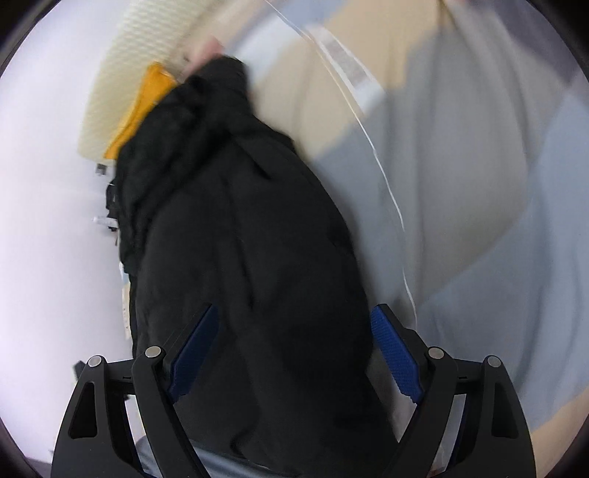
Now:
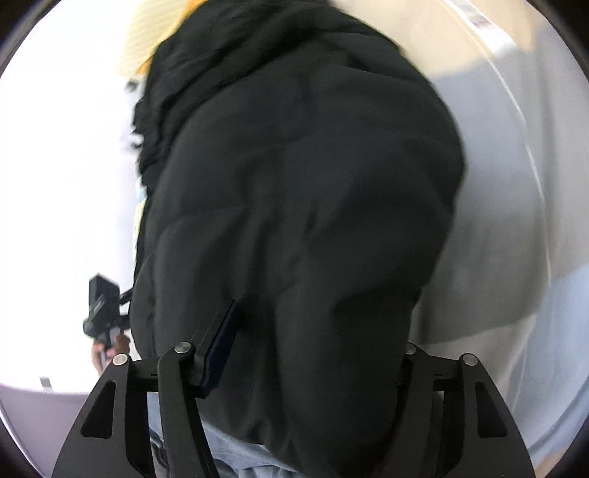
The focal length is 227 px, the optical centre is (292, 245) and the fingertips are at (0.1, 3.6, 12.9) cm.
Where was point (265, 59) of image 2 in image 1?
[199, 165]
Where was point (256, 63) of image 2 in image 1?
[193, 169]
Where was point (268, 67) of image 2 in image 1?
[202, 175]
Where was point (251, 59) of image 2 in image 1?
[190, 167]
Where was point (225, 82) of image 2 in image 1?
[174, 187]
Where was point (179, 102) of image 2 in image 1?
[144, 204]
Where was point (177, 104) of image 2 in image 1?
[143, 205]
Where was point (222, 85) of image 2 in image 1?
[173, 189]
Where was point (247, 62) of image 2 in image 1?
[187, 170]
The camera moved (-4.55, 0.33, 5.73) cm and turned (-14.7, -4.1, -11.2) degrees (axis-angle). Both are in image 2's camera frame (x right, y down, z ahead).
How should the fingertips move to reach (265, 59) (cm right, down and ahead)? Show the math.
Same point in image 1: (199, 165)
Lens distortion: too large to triangulate
Depth ≈ 15.3 cm
Right of the camera ≈ -2.5 cm
Down from the camera ≈ -16.9 cm
From the fingertips = (right, down, depth) − fingertips = (-2.5, -16.9, 15.3) − (0.1, 3.6, 12.9) = (-2.6, -20.5, 2.4) cm
Between the fingers? no
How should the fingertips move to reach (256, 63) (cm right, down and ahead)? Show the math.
Same point in image 1: (193, 169)
Lens distortion: too large to triangulate
Depth ≈ 15.7 cm
Right of the camera ≈ -3.3 cm
Down from the camera ≈ -16.8 cm
From the fingertips = (right, down, depth) − fingertips = (-3.3, -16.8, 15.7) − (0.1, 3.6, 12.9) = (-3.4, -20.4, 2.8) cm
Between the fingers? no
